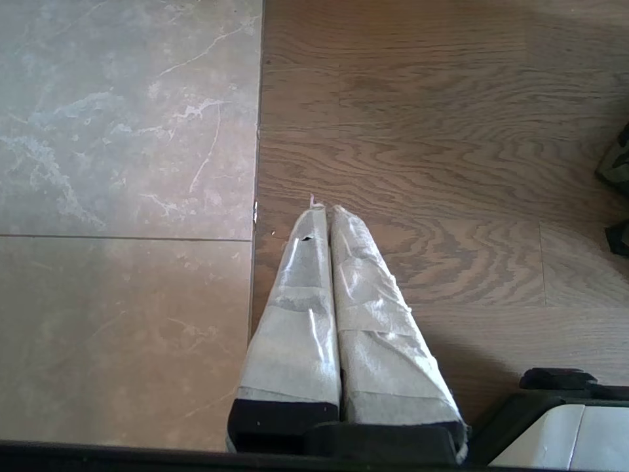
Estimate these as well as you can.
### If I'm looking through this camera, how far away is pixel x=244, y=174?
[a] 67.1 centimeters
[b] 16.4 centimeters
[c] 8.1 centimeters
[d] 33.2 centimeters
a

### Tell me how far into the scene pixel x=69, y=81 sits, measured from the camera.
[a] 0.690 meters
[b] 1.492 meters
a

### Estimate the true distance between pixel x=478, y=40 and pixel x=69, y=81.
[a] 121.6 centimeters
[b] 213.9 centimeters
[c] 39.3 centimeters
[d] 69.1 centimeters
d

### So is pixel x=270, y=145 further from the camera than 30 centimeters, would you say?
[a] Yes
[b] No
a

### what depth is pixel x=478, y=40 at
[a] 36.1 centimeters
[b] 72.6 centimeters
b

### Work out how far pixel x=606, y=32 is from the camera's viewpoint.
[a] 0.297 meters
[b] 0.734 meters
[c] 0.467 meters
b

